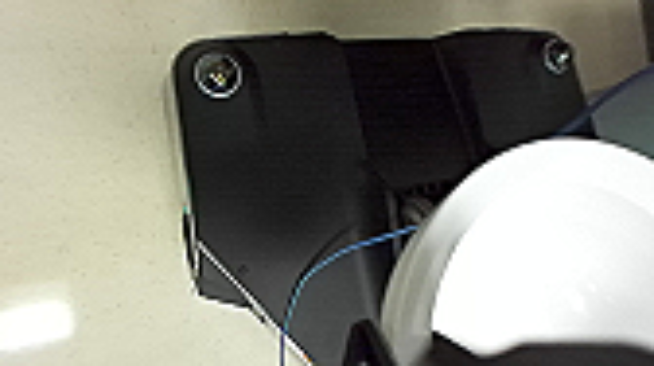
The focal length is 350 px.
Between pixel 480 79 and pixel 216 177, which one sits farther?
pixel 480 79

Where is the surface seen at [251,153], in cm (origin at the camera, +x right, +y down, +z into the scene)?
(-9.3, -3.6, 43.1)

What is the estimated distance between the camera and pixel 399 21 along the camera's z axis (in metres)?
0.837

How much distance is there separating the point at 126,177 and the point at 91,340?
30.7cm

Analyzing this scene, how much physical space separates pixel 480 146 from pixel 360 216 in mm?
233

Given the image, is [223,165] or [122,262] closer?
[223,165]

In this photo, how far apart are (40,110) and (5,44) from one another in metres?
0.131

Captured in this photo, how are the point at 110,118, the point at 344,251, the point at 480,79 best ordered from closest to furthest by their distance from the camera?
the point at 344,251 < the point at 480,79 < the point at 110,118

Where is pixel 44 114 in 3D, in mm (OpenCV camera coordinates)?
(-517, -125, 646)

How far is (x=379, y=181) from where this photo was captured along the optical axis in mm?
448

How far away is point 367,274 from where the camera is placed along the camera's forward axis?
426mm

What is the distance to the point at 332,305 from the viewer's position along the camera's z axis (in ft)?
1.361

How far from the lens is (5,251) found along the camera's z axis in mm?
623

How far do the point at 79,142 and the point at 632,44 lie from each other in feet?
4.885

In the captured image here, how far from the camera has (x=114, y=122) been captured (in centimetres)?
67.2

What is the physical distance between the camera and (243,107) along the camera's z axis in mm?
438

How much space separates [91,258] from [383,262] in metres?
0.556

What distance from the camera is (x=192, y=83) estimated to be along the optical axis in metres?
0.424

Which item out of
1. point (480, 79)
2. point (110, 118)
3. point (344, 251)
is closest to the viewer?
point (344, 251)

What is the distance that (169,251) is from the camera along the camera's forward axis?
68.4 cm

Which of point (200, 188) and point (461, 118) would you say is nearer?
point (200, 188)

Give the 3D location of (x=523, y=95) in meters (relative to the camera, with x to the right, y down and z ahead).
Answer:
(0.314, -0.140, 0.563)
